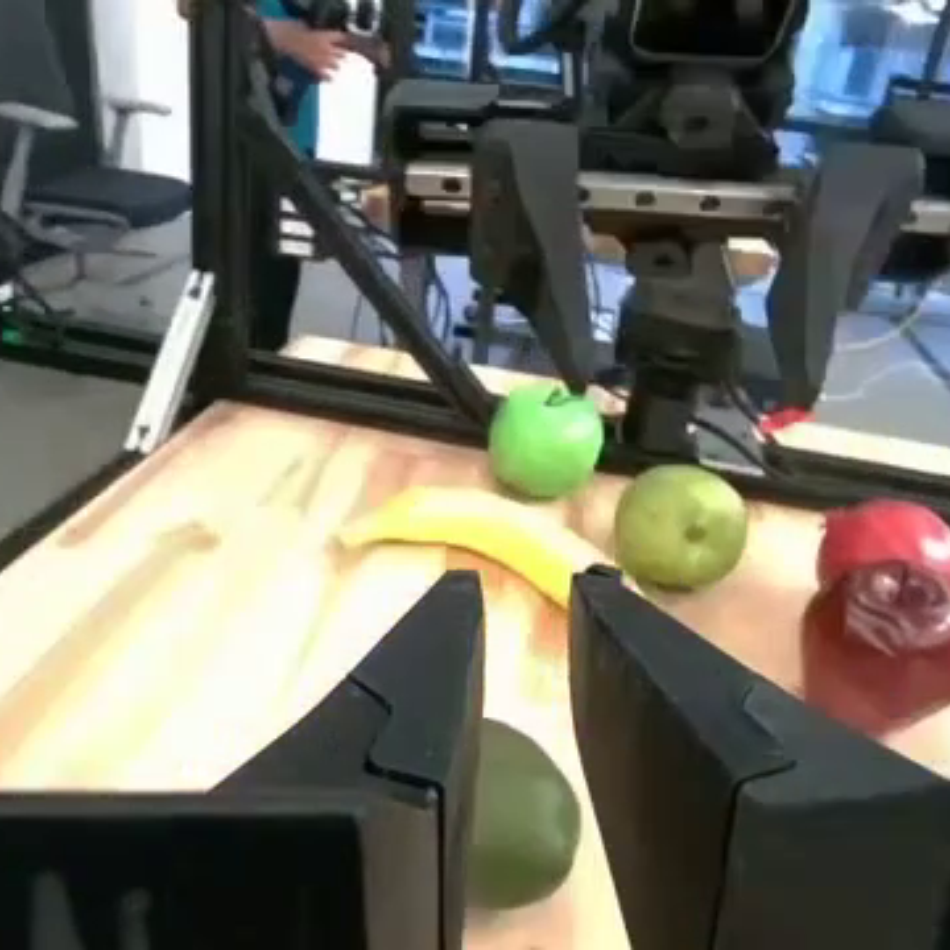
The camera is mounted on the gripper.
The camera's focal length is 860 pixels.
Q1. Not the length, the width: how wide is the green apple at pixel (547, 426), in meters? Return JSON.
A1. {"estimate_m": 0.081}

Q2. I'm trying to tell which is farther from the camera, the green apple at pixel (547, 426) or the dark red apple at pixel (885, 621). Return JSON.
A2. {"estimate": "green apple"}

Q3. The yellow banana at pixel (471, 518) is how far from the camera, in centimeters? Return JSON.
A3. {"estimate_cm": 54.6}

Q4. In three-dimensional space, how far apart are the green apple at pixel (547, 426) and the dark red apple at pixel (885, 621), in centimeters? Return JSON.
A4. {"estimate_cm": 26.4}

